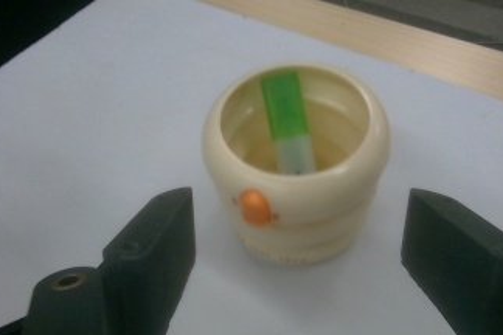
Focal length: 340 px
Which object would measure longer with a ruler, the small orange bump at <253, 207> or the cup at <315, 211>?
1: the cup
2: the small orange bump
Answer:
1
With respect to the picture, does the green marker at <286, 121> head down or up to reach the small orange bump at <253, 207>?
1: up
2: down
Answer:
2
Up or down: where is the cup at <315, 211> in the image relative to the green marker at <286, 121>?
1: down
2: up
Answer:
1
